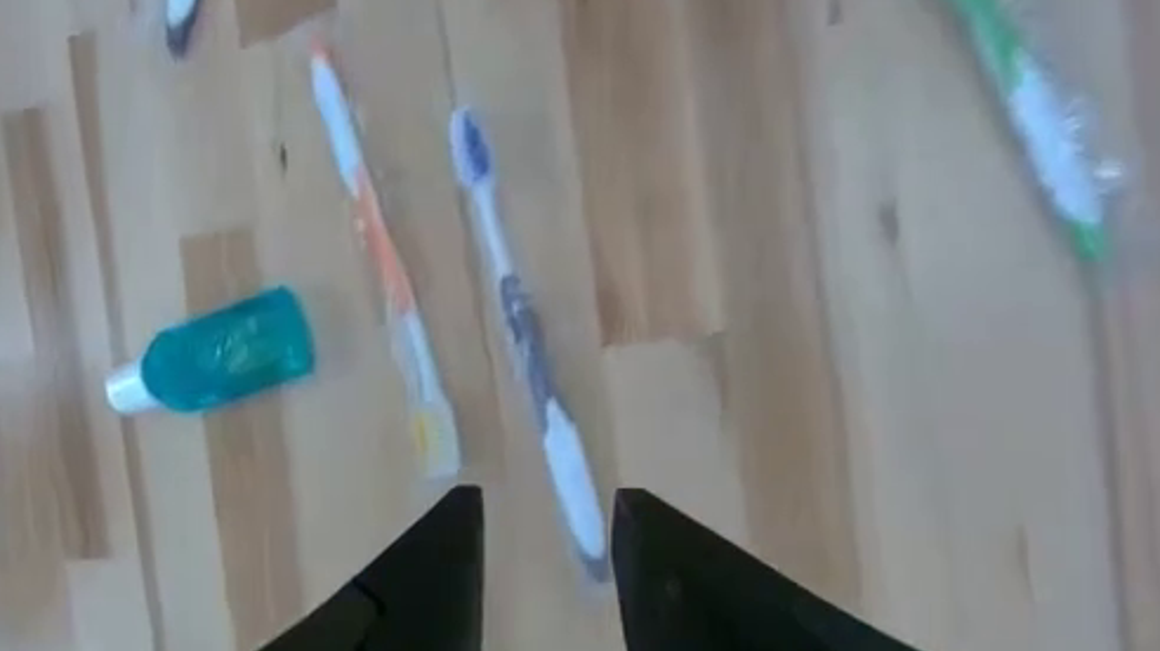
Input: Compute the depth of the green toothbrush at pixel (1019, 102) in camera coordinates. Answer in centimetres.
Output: Estimated at 24.6cm.
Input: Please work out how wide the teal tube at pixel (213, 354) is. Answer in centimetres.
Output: 3.8cm
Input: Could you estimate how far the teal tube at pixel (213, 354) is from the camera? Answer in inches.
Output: Around 12.3in.
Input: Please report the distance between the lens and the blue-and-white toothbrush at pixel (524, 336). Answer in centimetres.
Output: Estimated at 29.5cm.
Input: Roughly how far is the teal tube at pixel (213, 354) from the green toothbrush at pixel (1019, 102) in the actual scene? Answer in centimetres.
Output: That's roughly 30.2cm.
